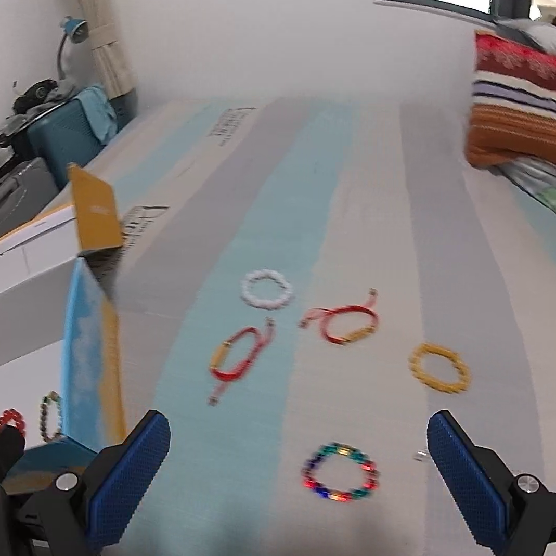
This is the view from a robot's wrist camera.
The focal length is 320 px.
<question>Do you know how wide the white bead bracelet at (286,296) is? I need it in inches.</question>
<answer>approximately 2.6 inches</answer>
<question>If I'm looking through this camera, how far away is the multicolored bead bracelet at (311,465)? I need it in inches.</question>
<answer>approximately 11.2 inches</answer>
